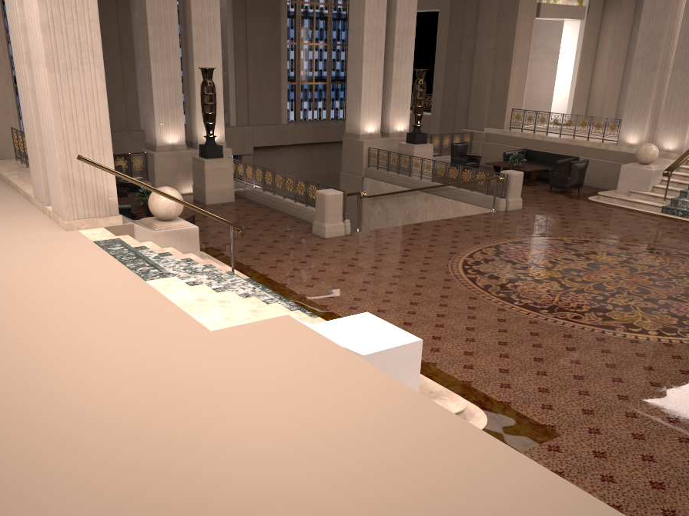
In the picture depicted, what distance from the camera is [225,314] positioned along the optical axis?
6.09 metres

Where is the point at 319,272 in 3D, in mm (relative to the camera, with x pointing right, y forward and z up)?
(-397, 10607, -232)

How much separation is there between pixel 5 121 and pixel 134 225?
5847 mm

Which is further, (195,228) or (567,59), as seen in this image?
(567,59)

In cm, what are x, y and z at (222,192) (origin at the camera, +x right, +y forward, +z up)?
(-270, 1530, 143)

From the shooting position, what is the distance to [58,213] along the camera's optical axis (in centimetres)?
902

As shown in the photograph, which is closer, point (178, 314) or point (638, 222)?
point (178, 314)

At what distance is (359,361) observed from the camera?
5.21 metres

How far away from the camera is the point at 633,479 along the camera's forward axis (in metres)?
5.44

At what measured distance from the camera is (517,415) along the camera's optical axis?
6.41 meters

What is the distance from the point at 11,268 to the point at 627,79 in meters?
22.0

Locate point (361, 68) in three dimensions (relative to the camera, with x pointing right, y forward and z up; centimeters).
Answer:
(43, 1870, 493)

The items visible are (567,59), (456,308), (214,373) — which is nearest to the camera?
(214,373)

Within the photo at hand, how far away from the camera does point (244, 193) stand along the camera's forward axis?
15983mm

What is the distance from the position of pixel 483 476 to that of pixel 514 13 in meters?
19.1

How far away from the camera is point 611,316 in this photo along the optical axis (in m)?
9.14

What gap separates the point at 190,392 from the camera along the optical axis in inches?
182

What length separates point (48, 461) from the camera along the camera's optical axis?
12.3 feet

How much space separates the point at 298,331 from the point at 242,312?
0.99 m

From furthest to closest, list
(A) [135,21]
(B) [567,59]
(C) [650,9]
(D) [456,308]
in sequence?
(B) [567,59] → (A) [135,21] → (C) [650,9] → (D) [456,308]

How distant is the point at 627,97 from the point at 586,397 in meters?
13.0

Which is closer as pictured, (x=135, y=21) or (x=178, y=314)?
(x=178, y=314)

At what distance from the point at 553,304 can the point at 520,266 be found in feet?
6.01
